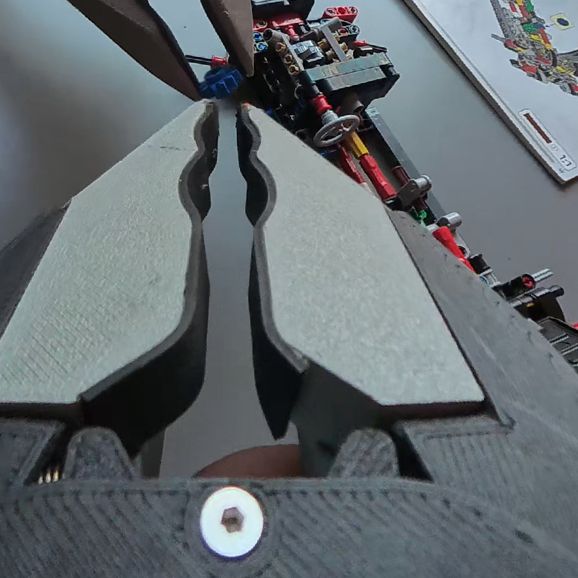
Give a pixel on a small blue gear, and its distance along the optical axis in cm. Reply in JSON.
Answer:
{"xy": [221, 81], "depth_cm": 14.5}

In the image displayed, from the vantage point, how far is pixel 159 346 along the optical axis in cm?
7.3

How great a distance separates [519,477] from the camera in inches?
2.64

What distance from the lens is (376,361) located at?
75 mm

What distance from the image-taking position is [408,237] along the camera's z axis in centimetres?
9.4

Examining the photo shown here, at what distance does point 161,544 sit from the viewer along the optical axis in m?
0.054

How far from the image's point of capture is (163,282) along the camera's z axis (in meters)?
0.081

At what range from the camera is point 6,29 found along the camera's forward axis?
0.838 ft
